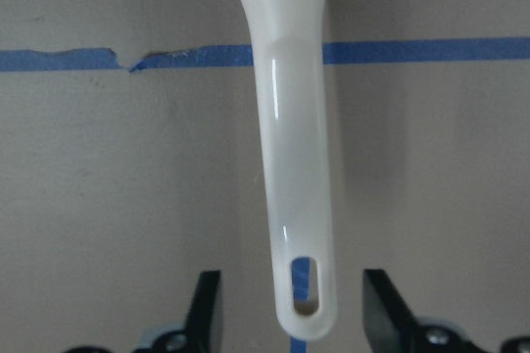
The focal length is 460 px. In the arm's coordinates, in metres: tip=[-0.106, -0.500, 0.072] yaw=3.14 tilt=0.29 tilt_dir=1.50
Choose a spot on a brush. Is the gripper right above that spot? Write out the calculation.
Brush: at (297, 160)
Where the gripper would land: (291, 295)
Gap right in the picture ≈ 0.002 m
Gap up in the picture ≈ 0.048 m
Picture right, in the arm's axes = (cos(yaw), sin(yaw)) = (cos(3.14), sin(3.14)) = (-1.000, 0.002)
Picture up, in the arm's axes = (-sin(yaw), cos(yaw)) = (-0.002, -1.000)
Move = gap right · picture right + gap up · picture up = 0.002 · (-1.000, 0.002) + 0.048 · (-0.002, -1.000) = (-0.002, -0.048) m
New position = tip + move = (-0.106, -0.500) + (-0.002, -0.048) = (-0.108, -0.548) m
Distance to move = √((-0.002)² + (-0.048)²) = 0.048 m
Lined up (within 0.02 m)? 0.048 ≥ 0.02, so no
